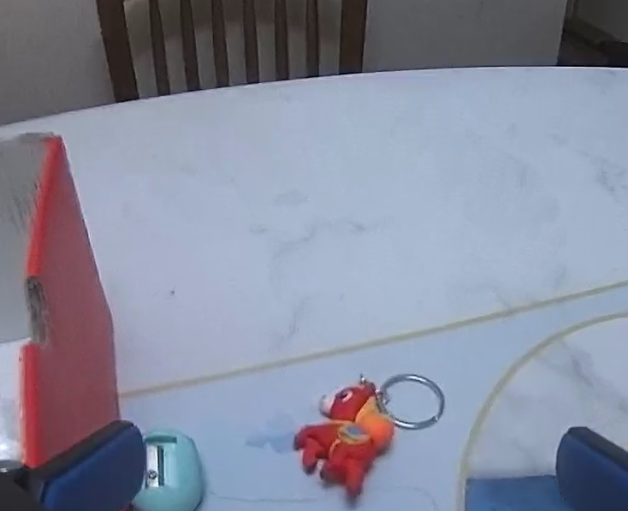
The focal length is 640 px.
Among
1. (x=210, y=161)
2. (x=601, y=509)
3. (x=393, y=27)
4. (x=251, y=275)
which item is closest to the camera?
(x=601, y=509)

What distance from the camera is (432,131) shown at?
1.511 ft

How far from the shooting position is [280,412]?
0.875ft

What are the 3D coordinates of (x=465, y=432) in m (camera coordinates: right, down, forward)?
(0.063, 0.074, 0.256)

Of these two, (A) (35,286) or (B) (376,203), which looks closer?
(A) (35,286)

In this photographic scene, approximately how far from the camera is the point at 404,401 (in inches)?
10.68

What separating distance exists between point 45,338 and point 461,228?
25.8cm

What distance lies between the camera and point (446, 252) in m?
0.350

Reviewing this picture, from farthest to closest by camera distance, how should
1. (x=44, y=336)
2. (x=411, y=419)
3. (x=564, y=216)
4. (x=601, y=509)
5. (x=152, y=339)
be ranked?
(x=564, y=216), (x=152, y=339), (x=411, y=419), (x=44, y=336), (x=601, y=509)

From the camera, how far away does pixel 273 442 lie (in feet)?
0.837

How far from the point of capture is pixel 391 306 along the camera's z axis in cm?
31.9

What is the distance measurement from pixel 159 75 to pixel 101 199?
0.694 meters

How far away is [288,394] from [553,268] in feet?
0.552

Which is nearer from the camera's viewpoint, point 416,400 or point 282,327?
point 416,400

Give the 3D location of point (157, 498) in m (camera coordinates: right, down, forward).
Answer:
(-0.058, 0.088, 0.216)

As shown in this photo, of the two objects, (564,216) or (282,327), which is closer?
(282,327)

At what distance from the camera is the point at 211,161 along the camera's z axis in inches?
16.87

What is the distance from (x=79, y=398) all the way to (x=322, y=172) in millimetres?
258

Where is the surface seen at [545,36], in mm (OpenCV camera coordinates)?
(514, -500, 1314)

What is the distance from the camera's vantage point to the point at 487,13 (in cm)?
124.2

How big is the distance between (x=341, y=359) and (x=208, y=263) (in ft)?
0.324

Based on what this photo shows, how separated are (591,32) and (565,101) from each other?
8.760 feet

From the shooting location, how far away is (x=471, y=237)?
0.362 meters
